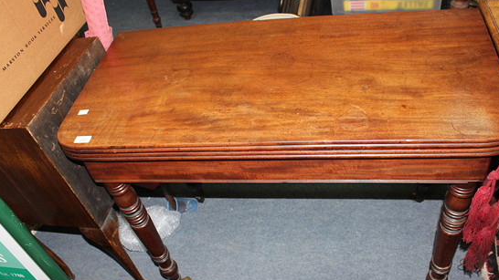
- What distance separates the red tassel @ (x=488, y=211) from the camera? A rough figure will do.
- 136 centimetres from the camera.
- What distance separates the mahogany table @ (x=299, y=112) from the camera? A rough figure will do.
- 133 centimetres from the camera.
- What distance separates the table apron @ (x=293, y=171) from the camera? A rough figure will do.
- 135 centimetres from the camera.
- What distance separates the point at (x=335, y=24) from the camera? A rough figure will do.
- 157 centimetres from the camera.
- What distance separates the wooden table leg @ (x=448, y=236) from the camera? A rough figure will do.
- 147 centimetres from the camera.
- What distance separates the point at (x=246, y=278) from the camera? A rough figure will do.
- 192 centimetres from the camera.
